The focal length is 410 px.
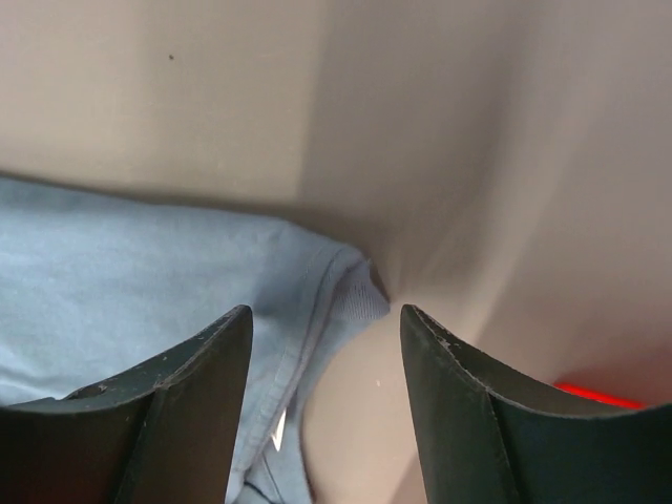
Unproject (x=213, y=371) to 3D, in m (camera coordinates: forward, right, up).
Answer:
(0.097, -0.029, -0.027)

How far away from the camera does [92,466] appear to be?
54mm

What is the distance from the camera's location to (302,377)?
177 millimetres

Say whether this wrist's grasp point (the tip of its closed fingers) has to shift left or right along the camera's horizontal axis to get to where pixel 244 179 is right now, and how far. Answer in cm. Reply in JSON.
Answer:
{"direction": "left", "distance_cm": 2.8}

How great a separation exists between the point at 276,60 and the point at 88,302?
128 mm

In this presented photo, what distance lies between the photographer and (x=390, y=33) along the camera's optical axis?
114 millimetres

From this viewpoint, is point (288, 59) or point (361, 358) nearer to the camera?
point (288, 59)

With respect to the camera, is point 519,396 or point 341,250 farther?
point 341,250

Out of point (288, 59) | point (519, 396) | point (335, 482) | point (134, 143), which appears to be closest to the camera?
point (519, 396)

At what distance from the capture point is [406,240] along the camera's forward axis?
0.474ft

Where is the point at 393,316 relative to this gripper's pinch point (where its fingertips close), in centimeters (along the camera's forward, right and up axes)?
(1.2, 2.6, -0.4)

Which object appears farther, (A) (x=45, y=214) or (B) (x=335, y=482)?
(B) (x=335, y=482)

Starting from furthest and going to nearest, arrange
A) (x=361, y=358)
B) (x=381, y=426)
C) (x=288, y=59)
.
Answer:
(x=381, y=426) > (x=361, y=358) > (x=288, y=59)

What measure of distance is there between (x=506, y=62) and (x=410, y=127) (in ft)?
0.102

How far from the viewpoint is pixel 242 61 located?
0.123m

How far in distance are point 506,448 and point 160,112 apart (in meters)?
0.135

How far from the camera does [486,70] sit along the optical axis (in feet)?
0.376

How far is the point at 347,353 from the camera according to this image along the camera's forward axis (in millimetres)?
173

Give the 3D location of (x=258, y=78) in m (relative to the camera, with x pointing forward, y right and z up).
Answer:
(0.125, -0.024, 0.054)

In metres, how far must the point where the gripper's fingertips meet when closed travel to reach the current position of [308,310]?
0.008

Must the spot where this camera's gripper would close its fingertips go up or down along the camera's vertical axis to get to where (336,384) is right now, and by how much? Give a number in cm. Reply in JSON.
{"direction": "down", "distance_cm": 3.8}

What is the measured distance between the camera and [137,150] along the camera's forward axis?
143 millimetres

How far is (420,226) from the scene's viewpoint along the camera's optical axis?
5.54 inches

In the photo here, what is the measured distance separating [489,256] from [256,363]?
10.0 centimetres

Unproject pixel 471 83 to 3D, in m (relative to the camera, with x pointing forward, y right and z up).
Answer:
(0.117, 0.039, 0.049)

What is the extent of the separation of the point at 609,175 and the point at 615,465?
107 mm

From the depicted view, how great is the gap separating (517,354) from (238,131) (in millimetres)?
132
